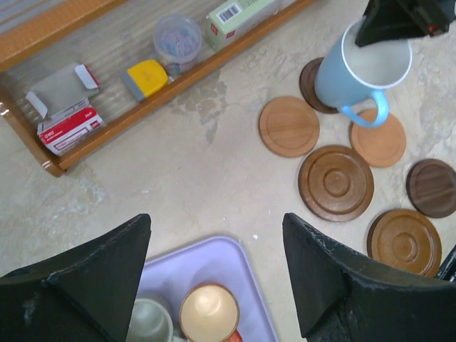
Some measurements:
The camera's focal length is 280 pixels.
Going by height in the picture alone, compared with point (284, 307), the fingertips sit higher.
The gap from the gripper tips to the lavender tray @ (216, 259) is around 0.227m.
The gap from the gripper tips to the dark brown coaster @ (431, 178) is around 0.408m.
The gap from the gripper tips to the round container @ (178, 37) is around 0.295m.
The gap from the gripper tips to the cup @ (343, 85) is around 0.265m.
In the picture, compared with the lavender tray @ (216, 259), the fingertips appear higher.
